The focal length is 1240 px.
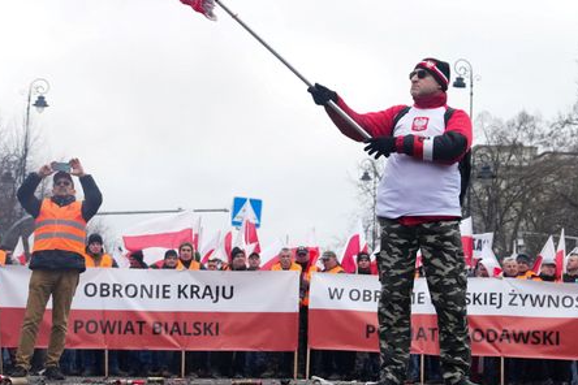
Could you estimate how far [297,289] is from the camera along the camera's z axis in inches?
644

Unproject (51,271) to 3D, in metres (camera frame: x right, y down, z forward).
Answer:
(-2.31, 0.76, 12.02)

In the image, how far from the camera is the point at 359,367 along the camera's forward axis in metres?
17.1

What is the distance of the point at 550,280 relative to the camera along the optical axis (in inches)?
683

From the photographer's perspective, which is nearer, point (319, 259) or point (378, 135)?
point (378, 135)

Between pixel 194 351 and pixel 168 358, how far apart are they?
615 mm

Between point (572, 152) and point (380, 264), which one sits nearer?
point (380, 264)

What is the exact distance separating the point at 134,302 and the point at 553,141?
35.9 m

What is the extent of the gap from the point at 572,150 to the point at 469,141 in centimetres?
3899

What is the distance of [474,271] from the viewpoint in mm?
18807

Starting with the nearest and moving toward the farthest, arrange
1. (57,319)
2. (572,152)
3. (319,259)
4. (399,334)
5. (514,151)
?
(399,334), (57,319), (319,259), (572,152), (514,151)

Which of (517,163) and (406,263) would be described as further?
(517,163)

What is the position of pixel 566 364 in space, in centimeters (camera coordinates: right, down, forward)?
(388, 240, 1749)

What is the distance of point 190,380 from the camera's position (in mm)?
12833

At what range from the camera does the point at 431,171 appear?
9071 mm

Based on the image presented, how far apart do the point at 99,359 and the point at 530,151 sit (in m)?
41.3

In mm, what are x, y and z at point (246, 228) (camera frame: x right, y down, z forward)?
(-832, 699, 24331)

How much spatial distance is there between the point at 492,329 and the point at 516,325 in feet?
1.06

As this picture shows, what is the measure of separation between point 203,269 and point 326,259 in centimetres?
300

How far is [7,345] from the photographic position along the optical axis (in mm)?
15906

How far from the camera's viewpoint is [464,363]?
921 cm

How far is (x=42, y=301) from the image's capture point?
477 inches

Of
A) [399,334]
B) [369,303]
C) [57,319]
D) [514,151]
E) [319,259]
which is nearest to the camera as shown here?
[399,334]
